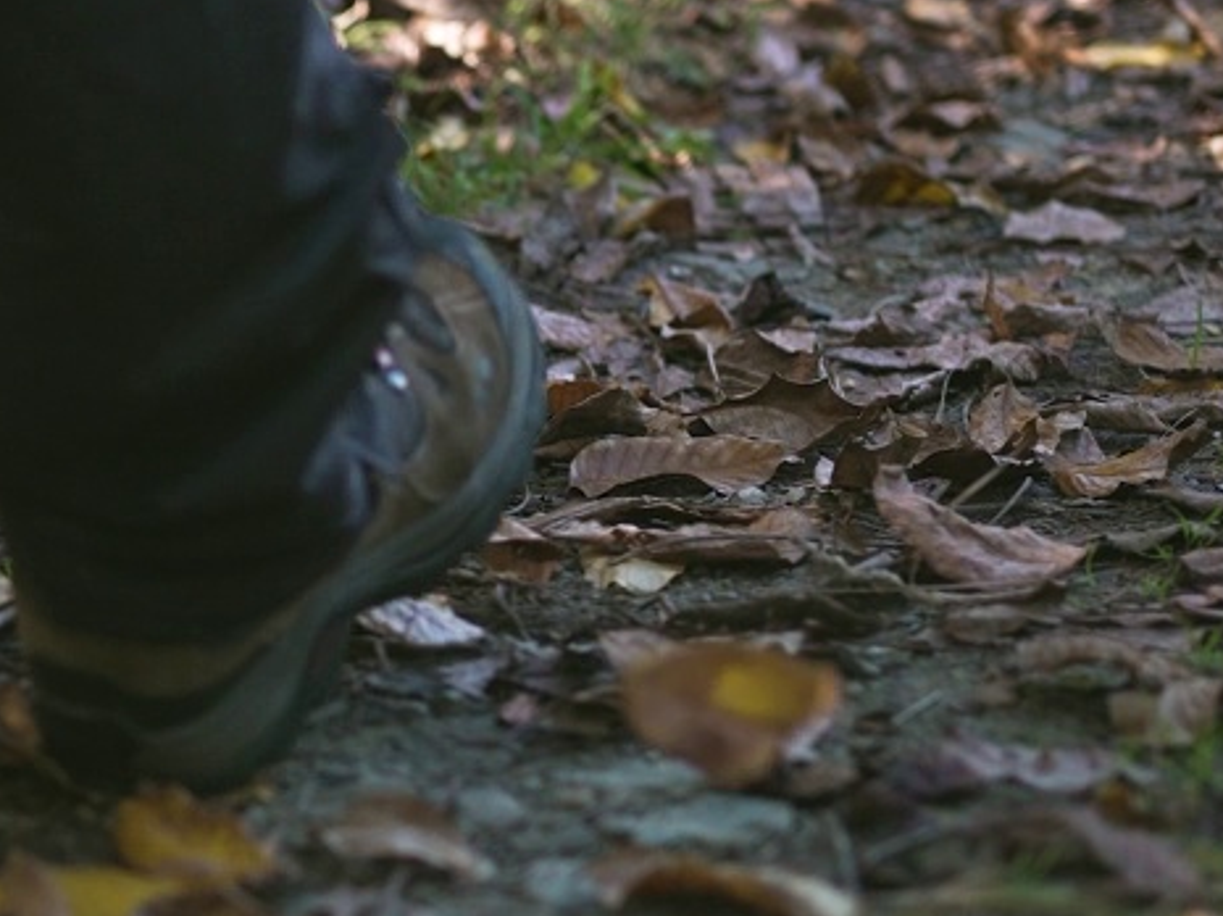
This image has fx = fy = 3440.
<question>how far away is the hiking boot seen at (408,540) from the camera in this shot</question>
<answer>130.6 cm</answer>
<question>Can you tell how far the spot at pixel (22,454) is from the camera?</question>
<answer>119.5 cm</answer>
<question>Checking: how far is the spot at pixel (153,219) from my camera right now?</question>
<answer>111.9 cm</answer>
<question>Find the distance between the spot at pixel (745,912) and the camera.</question>
<answer>119.8 cm</answer>
